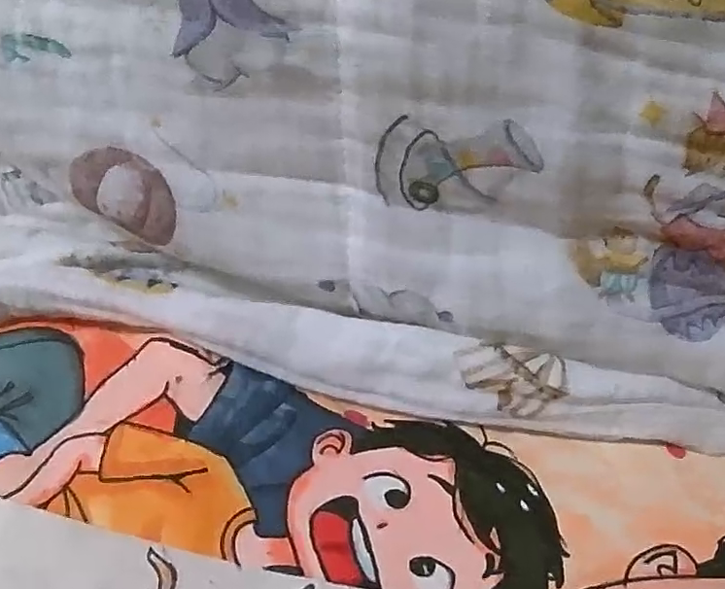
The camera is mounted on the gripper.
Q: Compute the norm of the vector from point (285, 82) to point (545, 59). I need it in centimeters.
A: Estimated: 7.1 cm.
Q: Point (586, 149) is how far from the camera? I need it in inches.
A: Close to 7.6 in.
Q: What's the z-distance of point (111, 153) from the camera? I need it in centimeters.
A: About 21.8 cm from the camera.
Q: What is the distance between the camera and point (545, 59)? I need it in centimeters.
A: About 18.4 cm from the camera.
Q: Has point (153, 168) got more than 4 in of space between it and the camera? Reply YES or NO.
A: YES
